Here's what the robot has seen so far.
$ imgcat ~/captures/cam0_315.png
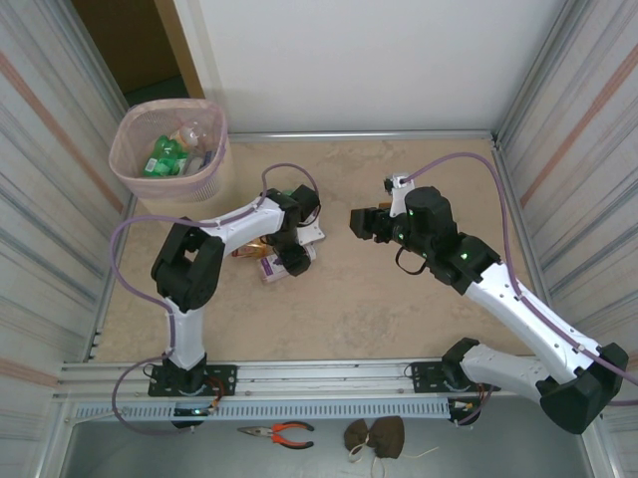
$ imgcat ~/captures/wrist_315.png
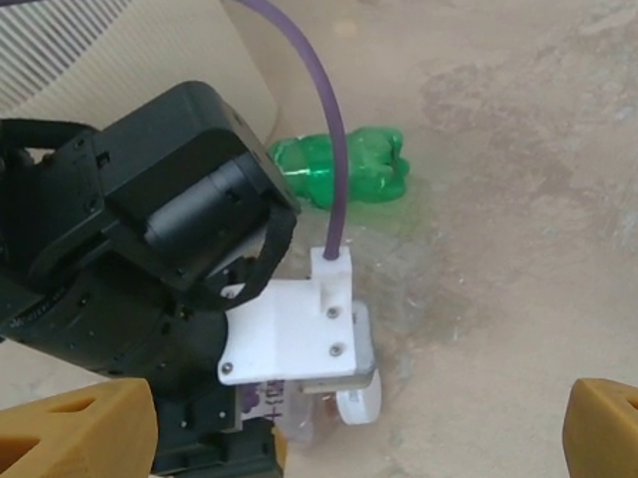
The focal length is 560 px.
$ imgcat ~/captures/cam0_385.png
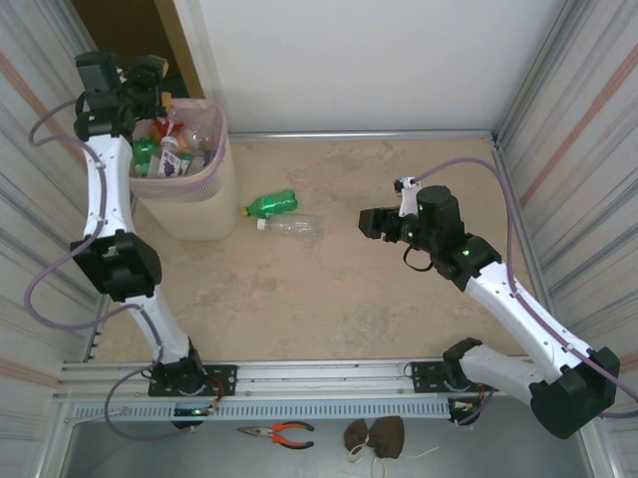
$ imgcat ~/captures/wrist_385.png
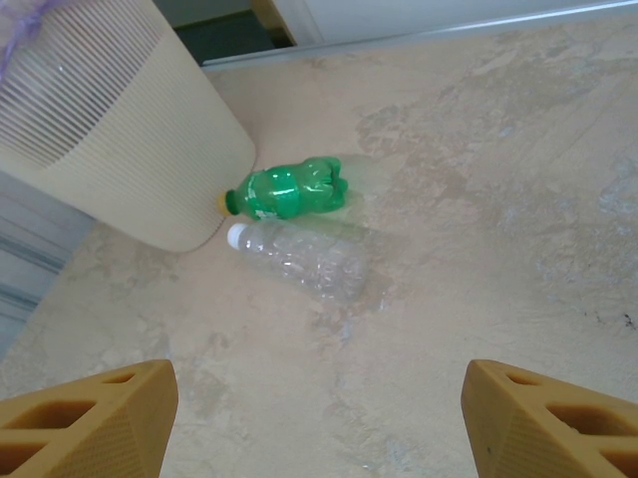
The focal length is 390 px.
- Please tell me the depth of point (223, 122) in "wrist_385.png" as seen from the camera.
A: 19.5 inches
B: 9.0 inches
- A: 19.5 inches
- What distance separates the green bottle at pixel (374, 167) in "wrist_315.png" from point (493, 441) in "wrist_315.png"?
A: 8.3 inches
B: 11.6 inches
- A: 8.3 inches
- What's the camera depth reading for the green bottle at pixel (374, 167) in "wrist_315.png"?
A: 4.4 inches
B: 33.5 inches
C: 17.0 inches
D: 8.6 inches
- C: 17.0 inches
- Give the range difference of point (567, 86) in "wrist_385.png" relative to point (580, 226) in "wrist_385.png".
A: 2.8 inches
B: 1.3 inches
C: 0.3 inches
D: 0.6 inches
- A: 2.8 inches
